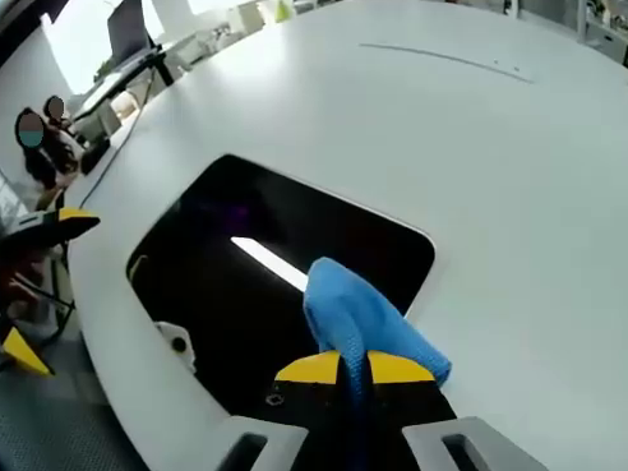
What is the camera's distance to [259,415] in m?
0.064

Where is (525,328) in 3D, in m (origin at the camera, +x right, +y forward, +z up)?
(0.120, 0.113, -0.055)

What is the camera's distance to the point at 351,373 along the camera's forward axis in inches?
3.83

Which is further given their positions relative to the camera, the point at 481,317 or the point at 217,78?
the point at 217,78

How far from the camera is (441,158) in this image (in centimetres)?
19.4

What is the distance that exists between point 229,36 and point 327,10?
4025mm

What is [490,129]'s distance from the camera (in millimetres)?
200

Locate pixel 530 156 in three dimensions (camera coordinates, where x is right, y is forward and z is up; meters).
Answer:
(0.188, 0.173, 0.071)

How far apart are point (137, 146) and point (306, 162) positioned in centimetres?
35.7

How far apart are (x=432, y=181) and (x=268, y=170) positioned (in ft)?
0.444

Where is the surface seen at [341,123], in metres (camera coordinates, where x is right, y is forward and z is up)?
(0.025, 0.249, 0.111)

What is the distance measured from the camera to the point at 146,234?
0.766 ft

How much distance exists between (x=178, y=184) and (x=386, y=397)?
0.281 metres

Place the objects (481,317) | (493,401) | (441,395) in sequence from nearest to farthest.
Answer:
(441,395)
(493,401)
(481,317)

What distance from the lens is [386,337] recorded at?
0.368 feet

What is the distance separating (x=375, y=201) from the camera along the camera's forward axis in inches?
7.36

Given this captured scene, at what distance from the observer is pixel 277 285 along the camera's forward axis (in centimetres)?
16.7

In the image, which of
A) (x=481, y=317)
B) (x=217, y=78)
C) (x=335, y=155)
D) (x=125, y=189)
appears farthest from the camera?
(x=217, y=78)

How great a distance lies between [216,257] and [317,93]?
227 millimetres

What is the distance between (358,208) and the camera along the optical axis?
18.1 cm

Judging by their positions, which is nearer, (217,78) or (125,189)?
(125,189)

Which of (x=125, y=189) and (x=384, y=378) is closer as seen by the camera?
(x=384, y=378)

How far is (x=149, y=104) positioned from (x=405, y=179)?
0.648 meters
